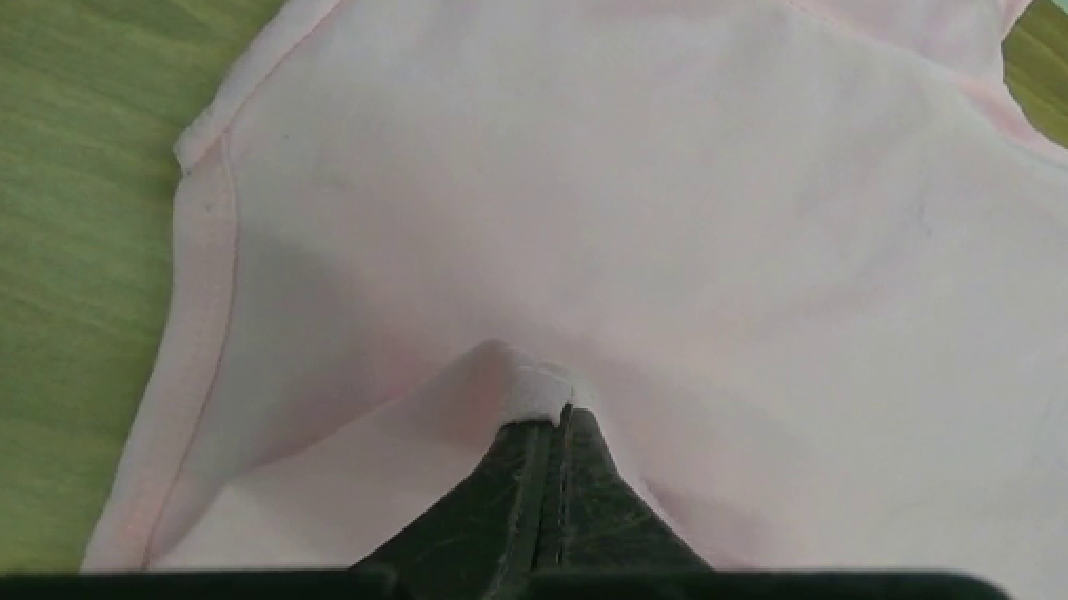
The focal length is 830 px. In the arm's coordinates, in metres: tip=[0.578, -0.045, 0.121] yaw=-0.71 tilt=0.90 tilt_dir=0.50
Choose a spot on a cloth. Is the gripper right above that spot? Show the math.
Cloth: pixel (637, 129)
Spot straight below the gripper: (445, 370)
Error right in the picture ≈ 0.061 m
Error up in the picture ≈ 0.071 m
Picture right, in the arm's axes = (cos(yaw), sin(yaw)) = (cos(-0.71), sin(-0.71)) = (0.758, -0.652)
Picture up, in the arm's axes = (-sin(yaw), cos(yaw)) = (0.652, 0.758)
Move = error right × picture right + error up × picture up = 0.061 × (0.758, -0.652) + 0.071 × (0.652, 0.758) = (0.093, 0.014) m
New position = tip + move = (0.578, -0.045) + (0.093, 0.014) = (0.671, -0.031) m
Length of the move = √(0.093² + 0.014²) = 0.094 m
Lined up (within 0.02 m)? 0.094 ≥ 0.02, so no
